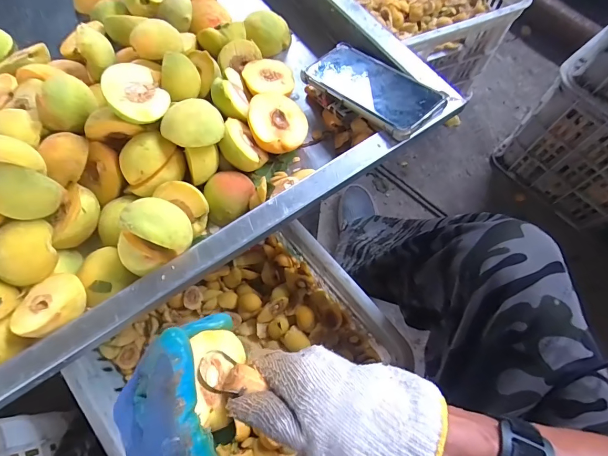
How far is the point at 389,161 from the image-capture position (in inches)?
35.05

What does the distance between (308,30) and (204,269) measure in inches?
16.17

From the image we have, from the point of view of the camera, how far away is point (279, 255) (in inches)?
24.31

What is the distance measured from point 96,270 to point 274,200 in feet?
0.598

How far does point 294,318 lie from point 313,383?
12.31 inches

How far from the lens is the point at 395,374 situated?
291mm

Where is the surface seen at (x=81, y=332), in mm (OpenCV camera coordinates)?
(-188, 88, 304)

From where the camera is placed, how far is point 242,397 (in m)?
0.246

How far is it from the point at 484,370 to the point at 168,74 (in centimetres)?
42.2

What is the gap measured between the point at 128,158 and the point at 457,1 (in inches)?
30.35

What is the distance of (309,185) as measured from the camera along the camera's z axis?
36.1 cm

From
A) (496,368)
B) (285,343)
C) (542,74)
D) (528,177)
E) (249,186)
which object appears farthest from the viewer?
(542,74)

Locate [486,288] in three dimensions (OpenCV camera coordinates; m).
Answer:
(0.164, 0.055, 0.325)

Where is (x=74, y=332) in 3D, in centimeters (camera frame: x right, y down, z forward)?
(-19.3, 8.8, 30.4)

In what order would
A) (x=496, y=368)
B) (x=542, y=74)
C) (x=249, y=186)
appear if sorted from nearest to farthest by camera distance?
(x=496, y=368) → (x=249, y=186) → (x=542, y=74)

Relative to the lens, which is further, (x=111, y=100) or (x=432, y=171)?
(x=432, y=171)

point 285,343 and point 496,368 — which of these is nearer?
point 496,368

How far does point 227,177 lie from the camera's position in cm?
38.6

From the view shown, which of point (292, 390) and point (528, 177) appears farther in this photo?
point (528, 177)

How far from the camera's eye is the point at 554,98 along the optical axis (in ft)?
2.210

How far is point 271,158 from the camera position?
1.405ft

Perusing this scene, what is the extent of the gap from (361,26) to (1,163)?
1.308 feet

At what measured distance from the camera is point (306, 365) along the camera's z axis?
25.4 centimetres
